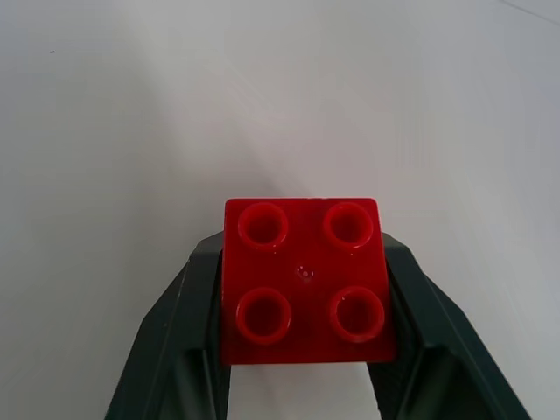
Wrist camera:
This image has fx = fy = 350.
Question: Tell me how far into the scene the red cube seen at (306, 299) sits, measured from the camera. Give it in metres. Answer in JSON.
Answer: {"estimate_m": 0.07}

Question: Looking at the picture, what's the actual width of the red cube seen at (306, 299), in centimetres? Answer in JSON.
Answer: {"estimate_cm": 3}

